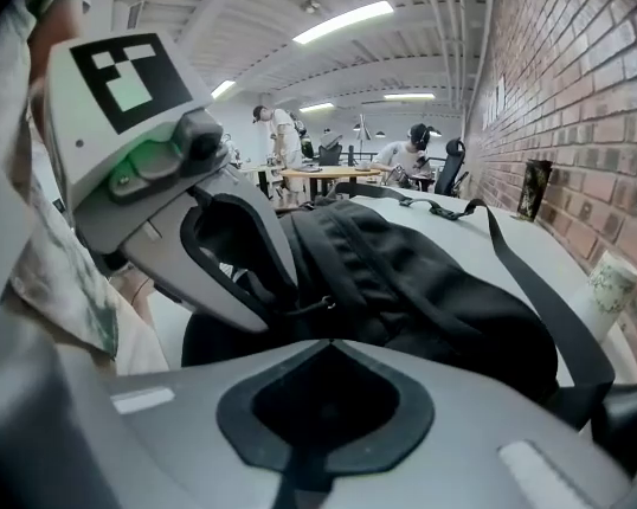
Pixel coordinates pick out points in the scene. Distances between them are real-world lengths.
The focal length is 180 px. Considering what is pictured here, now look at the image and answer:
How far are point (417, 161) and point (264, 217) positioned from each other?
1.90m

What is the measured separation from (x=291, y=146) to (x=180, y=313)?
9.278 feet

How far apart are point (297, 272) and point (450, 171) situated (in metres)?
1.96

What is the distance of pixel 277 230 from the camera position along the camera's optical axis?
141 millimetres

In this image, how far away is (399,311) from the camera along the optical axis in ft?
0.34

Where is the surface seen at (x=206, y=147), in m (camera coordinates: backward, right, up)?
(-0.085, -0.064, 0.061)

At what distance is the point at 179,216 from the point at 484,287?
18.2 centimetres

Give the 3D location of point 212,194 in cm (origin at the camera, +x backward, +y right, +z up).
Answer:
(-10.3, -6.8, 3.8)

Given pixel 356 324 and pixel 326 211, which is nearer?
pixel 356 324

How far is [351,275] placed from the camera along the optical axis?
135mm

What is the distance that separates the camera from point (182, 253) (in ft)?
0.27

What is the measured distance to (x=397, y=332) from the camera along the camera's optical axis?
97 millimetres

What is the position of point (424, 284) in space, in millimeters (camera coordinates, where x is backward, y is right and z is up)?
(-110, 72, -21)

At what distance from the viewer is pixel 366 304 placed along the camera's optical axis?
11.6 cm

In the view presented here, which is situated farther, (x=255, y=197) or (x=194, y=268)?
(x=255, y=197)

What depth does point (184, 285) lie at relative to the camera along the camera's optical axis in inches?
3.10

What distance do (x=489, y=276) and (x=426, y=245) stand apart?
131mm

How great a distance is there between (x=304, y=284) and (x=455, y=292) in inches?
4.31

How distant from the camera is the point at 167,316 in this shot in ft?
0.55

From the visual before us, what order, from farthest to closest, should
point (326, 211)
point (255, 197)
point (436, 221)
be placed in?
point (436, 221)
point (326, 211)
point (255, 197)

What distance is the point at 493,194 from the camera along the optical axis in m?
0.95

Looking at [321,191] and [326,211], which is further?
[321,191]

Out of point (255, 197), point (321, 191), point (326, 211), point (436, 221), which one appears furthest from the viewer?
point (321, 191)
